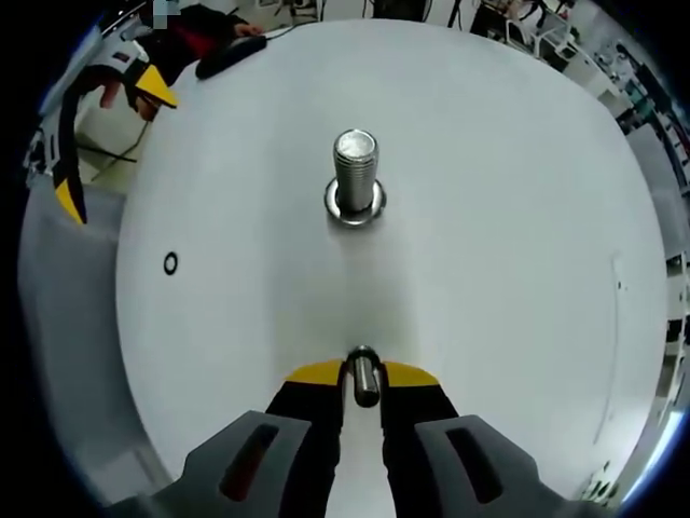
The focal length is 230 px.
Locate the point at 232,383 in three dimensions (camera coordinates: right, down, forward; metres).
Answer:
(-0.086, 0.085, 0.130)

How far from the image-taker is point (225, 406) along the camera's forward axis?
0.415ft

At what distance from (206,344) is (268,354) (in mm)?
52

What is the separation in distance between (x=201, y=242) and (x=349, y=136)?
13.7 cm

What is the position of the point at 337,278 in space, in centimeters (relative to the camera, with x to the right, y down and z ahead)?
(-0.9, 0.9, 14.2)

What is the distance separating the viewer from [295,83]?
0.175m

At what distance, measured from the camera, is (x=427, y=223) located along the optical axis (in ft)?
0.483

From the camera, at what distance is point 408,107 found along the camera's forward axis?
0.548 ft

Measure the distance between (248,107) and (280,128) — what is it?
0.060 m

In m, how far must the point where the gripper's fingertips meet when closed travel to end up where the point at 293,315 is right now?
0.052

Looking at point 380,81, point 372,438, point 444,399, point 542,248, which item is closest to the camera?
point 444,399

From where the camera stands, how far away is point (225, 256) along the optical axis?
0.477ft

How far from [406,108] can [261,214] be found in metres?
0.155

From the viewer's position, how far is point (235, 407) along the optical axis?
127 mm

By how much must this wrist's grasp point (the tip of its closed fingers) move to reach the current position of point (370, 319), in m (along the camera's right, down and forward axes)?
(0.007, -0.027, 0.012)

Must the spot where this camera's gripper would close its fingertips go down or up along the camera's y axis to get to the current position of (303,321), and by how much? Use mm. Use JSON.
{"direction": "up", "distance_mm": 26}

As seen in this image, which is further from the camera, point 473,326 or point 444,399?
point 473,326

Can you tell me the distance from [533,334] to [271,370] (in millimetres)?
195

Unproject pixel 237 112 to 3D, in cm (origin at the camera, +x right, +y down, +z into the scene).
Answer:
(-11.5, -15.1, 17.1)

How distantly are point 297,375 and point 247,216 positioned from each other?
0.381ft

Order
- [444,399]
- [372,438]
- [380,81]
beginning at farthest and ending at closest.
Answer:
[380,81] > [372,438] > [444,399]

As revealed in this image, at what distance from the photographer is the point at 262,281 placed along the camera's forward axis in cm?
14.2

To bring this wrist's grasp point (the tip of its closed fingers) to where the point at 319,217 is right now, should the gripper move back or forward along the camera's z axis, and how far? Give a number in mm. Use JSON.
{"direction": "forward", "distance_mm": 23}

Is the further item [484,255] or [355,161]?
[484,255]

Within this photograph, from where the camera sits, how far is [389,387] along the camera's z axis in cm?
8.0

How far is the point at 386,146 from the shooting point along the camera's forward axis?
159mm
